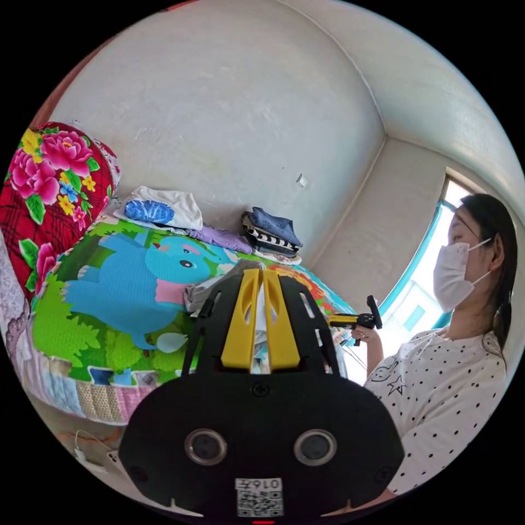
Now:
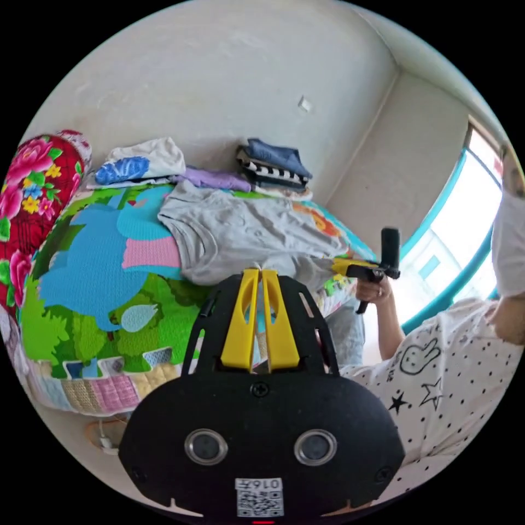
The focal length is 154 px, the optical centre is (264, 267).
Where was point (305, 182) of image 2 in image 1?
[296, 249]
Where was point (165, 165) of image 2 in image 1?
[186, 219]
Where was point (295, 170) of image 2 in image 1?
[288, 240]
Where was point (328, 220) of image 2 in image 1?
[314, 282]
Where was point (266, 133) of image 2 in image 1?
[268, 204]
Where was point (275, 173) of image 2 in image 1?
[272, 240]
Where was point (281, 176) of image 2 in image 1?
[277, 244]
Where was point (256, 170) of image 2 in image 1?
[257, 236]
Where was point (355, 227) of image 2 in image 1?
[338, 289]
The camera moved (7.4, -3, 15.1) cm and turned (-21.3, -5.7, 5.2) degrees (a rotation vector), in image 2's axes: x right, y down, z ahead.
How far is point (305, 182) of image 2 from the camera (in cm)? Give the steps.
Match in image 1: (296, 249)
Lens distortion: too large to triangulate
Depth: about 109.3 cm
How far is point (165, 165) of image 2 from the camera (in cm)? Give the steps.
Match in image 1: (186, 219)
Lens distortion: too large to triangulate
Depth: about 59.6 cm
